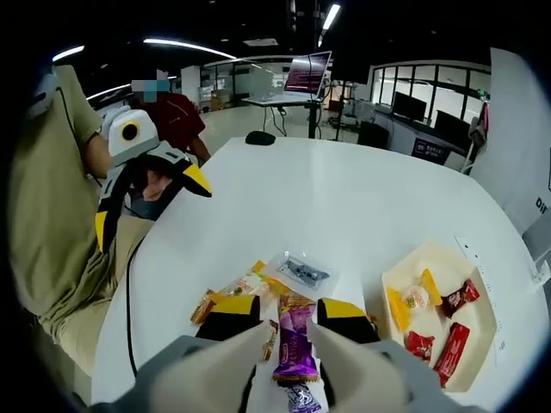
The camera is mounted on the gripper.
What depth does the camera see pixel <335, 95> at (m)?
Pixel <335, 95> sits about 3.53 meters away.

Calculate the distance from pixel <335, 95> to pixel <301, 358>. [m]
That's roughly 4.70 meters.

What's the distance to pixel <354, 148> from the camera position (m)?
0.54 meters.

